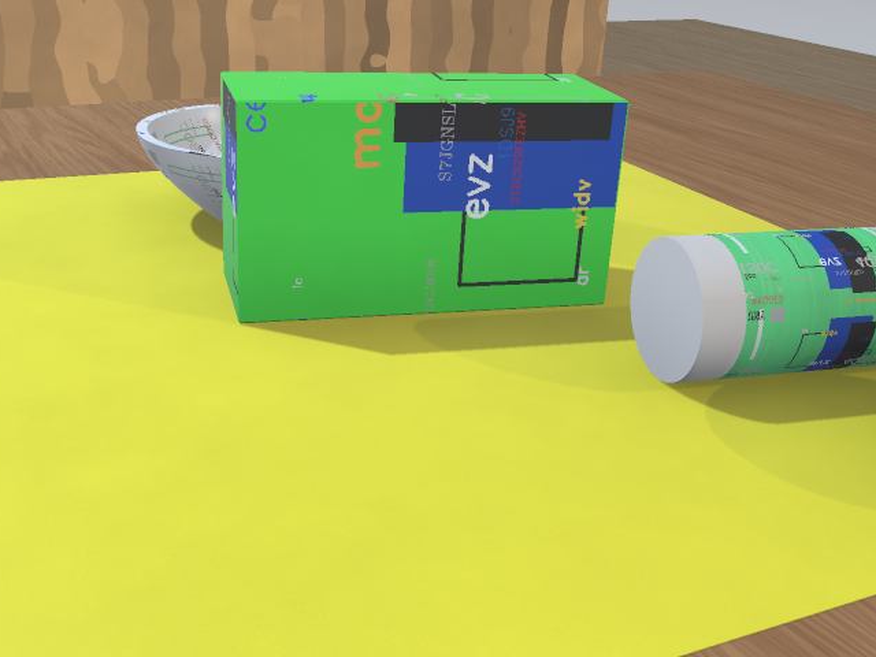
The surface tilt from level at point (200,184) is 53 degrees.
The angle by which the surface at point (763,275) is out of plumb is 45 degrees.
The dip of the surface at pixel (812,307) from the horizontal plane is 72 degrees.
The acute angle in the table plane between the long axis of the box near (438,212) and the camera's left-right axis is 16 degrees.
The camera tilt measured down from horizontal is 23 degrees.
